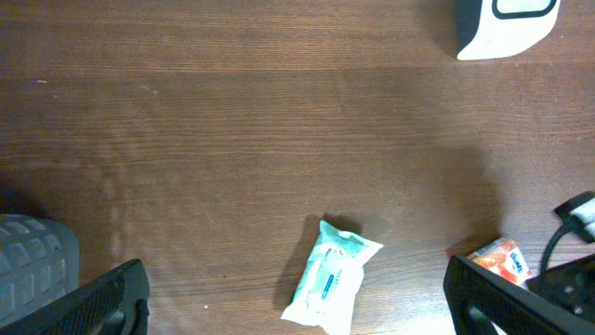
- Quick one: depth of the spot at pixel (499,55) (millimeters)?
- 382 millimeters
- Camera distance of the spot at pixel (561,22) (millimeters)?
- 400 millimeters
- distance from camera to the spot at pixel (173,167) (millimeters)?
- 360 millimeters
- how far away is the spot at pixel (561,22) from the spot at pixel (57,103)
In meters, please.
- 0.647 meters
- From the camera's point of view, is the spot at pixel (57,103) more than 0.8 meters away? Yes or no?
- no
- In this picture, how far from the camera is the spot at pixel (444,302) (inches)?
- 15.4 inches
